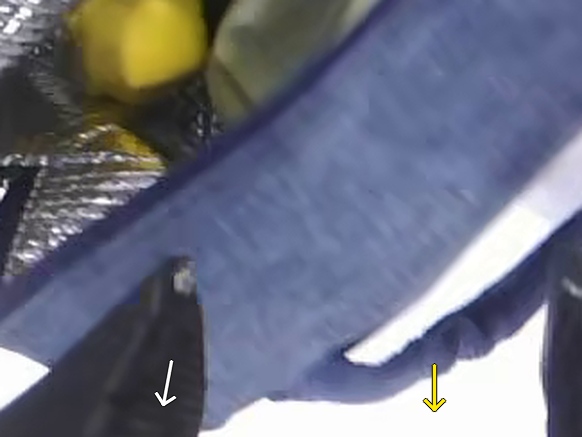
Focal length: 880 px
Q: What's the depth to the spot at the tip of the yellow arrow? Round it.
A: 30 cm
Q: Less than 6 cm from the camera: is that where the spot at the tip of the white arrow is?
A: No
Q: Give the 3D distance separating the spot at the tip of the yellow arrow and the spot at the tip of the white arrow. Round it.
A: 21 cm
